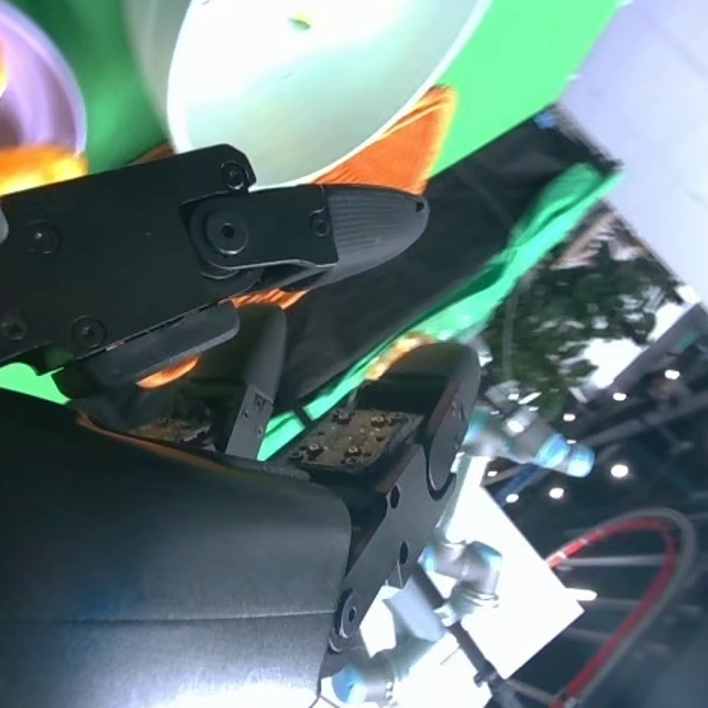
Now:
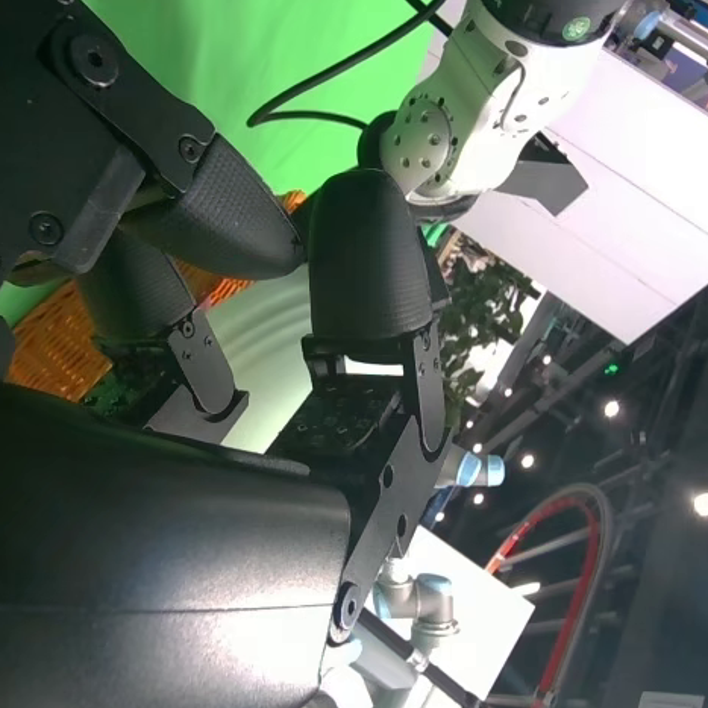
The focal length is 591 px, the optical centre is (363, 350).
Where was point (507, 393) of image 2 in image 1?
[618, 397]
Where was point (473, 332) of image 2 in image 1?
[600, 324]
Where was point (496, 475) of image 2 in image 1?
[581, 465]
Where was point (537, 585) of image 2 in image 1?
[593, 594]
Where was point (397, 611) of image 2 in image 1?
[443, 568]
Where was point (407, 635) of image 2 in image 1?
[446, 594]
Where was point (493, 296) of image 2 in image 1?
[630, 292]
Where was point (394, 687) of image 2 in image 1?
[420, 636]
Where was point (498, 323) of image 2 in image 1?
[626, 321]
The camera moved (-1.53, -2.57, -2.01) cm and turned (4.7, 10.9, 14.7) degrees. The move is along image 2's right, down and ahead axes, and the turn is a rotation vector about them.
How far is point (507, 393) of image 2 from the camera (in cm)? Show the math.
In image 1: (618, 397)
Lens distortion: small
Corrected for the turn = (618, 397) rotated by (-4.7, -10.9, -14.7) degrees = (505, 392)
Shift in x = 505 - 507 = -2 px, too small to triangulate
Depth by eye ~ 606.4 cm
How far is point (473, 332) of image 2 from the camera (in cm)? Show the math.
In image 1: (600, 324)
Lens distortion: small
Corrected for the turn = (600, 324) rotated by (-4.7, -10.9, -14.7) degrees = (471, 330)
Shift in x = 471 - 473 = -2 px, too small to triangulate
Depth by eye ~ 465.9 cm
